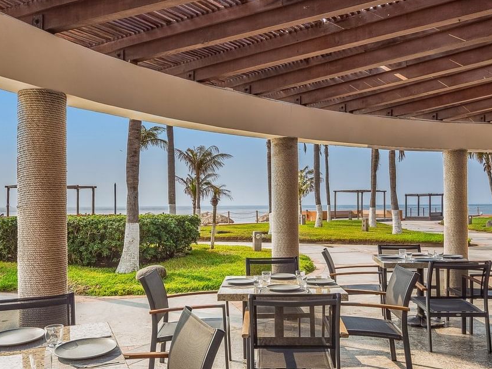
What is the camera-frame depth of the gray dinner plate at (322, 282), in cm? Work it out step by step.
Edge pixels: (305, 281), (335, 282)
Actual size across the line of sight: about 25.9 cm
Size in the image = sqrt((335 - 305)^2 + (282 - 281)^2) = 30 px
Focal length: about 440 px
Depth = focal length * actual size / size in the image = 440 * 25.9 / 30 = 379.9 cm
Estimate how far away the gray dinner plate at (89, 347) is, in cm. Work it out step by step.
Edge pixels: (54, 354), (117, 344)
Actual size across the line of sight: about 29.7 cm
Size in the image = sqrt((117 - 54)^2 + (354 - 344)^2) = 64 px
Depth = focal length * actual size / size in the image = 440 * 29.7 / 64 = 204.2 cm
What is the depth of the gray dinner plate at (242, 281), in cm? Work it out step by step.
Edge pixels: (225, 281), (255, 281)
Actual size across the line of sight: about 25.8 cm
Size in the image = 255 - 225 = 30 px
Depth = focal length * actual size / size in the image = 440 * 25.8 / 30 = 378.4 cm
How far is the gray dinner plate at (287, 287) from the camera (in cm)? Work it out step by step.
Edge pixels: (267, 288), (303, 288)
Actual size across the line of sight: about 27.3 cm
Size in the image = 303 - 267 = 36 px
Depth = focal length * actual size / size in the image = 440 * 27.3 / 36 = 333.7 cm
